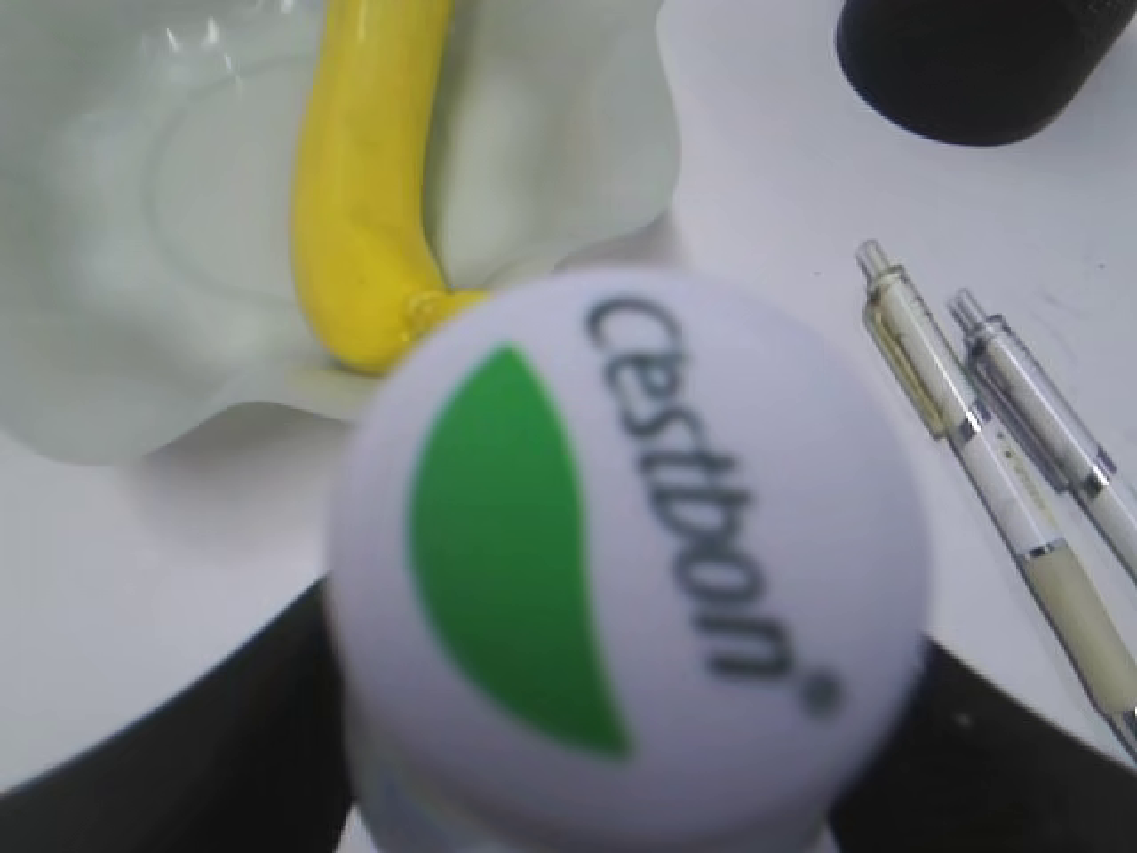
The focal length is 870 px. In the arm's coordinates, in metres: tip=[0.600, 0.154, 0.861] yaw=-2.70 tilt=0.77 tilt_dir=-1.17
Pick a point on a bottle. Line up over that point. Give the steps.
Bottle: at (969, 71)
Going straight down, the gripper lands at: (564, 700)
Offset right in the picture ≈ 0.113 m
Offset up in the picture ≈ 0.171 m
Picture right, in the arm's axes = (cos(yaw), sin(yaw)) = (cos(-2.70), sin(-2.70)) = (-0.904, -0.427)
Picture up, in the arm's axes = (-sin(yaw), cos(yaw)) = (0.427, -0.904)
Move = offset right × picture right + offset up × picture up = 0.113 × (-0.904, -0.427) + 0.171 × (0.427, -0.904) = (-0.029, -0.203) m
Target = tip + move = (0.600, 0.154) + (-0.029, -0.203) = (0.571, -0.049) m
Distance to move = √((-0.029)² + (-0.203)²) = 0.205 m
Lined up before the move (within 0.02 m)? 0.205 ≥ 0.02, so no
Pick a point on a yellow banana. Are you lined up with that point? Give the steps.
Yellow banana: at (373, 294)
Going straight down, the gripper lands at: (564, 700)
Offset right in the picture ≈ -0.045 m
Offset up in the picture ≈ 0.082 m
Picture right, in the arm's axes = (cos(yaw), sin(yaw)) = (cos(-2.70), sin(-2.70)) = (-0.904, -0.427)
Picture up, in the arm's axes = (-sin(yaw), cos(yaw)) = (0.427, -0.904)
Move = offset right × picture right + offset up × picture up = -0.045 × (-0.904, -0.427) + 0.082 × (0.427, -0.904) = (0.076, -0.055) m
Target = tip + move = (0.600, 0.154) + (0.076, -0.055) = (0.676, 0.099) m
Distance to move = √(0.076² + (-0.055)²) = 0.094 m
Lined up (within 0.02 m)? 0.094 ≥ 0.02, so no
